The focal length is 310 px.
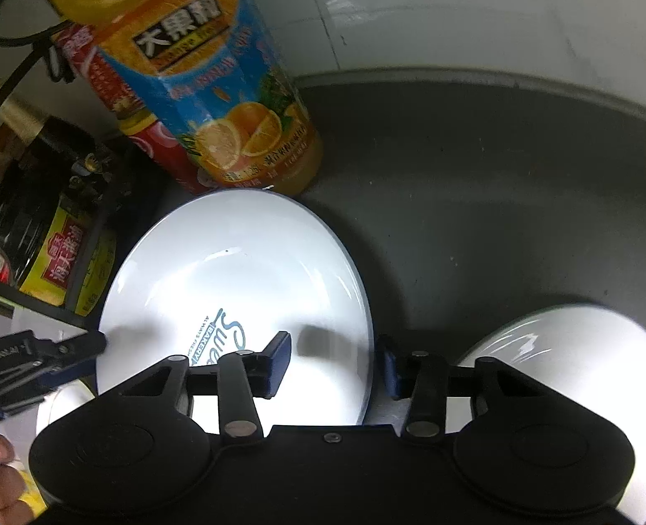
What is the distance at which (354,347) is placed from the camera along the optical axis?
0.437ft

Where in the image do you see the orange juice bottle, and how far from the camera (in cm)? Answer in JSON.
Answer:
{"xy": [240, 128], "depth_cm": 14.7}

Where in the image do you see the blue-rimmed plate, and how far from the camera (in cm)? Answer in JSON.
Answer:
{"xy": [240, 273], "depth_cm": 19.1}

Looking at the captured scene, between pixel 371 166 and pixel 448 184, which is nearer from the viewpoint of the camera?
pixel 448 184

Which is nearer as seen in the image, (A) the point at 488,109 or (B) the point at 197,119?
(B) the point at 197,119

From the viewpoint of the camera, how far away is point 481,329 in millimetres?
149

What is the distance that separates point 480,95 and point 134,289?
275 mm

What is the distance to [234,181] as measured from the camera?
0.18 m

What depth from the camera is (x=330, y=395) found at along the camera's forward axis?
0.14 metres

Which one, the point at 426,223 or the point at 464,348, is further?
the point at 426,223

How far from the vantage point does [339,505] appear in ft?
0.12

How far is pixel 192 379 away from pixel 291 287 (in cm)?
9.5

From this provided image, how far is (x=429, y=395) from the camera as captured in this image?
68 millimetres

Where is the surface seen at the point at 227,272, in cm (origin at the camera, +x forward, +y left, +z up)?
(19.4, 6.2, -0.6)

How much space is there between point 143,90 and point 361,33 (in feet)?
0.44

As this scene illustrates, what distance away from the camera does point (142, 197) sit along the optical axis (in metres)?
0.25

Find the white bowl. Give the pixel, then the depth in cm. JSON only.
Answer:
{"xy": [565, 344], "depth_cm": 11.1}

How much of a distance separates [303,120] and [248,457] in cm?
17.8

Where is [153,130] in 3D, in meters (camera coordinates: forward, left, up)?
(0.176, 0.117, 0.090)

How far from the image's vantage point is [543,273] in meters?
0.15

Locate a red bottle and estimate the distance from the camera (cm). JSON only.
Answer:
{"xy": [157, 143], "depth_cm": 18.6}
